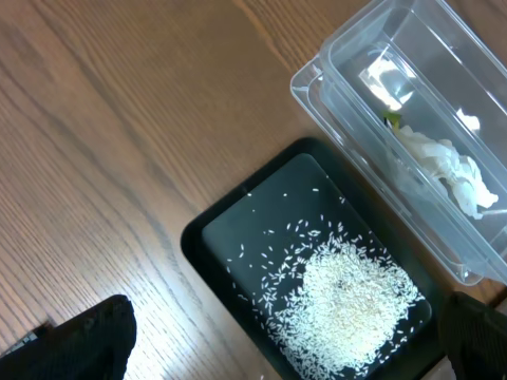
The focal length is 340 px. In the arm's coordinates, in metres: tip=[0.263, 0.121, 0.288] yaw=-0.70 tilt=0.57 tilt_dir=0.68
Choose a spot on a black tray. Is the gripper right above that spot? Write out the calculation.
Black tray: pixel (304, 174)
Going straight down, the gripper lands at: (251, 248)
Gap right in the picture ≈ 0.060 m
Gap up in the picture ≈ 0.086 m
Picture right, in the arm's axes = (cos(yaw), sin(yaw)) = (cos(-0.70), sin(-0.70)) = (0.765, -0.644)
Picture up, in the arm's axes = (-sin(yaw), cos(yaw)) = (0.644, 0.765)
Move = gap right × picture right + gap up × picture up = 0.060 × (0.765, -0.644) + 0.086 × (0.644, 0.765) = (0.101, 0.027) m
Goal = tip + move = (0.263, 0.121) + (0.101, 0.027) = (0.364, 0.148) m
Distance to move = √(0.101² + 0.027²) = 0.105 m
Lined up (within 0.02 m)? 0.105 ≥ 0.02, so no
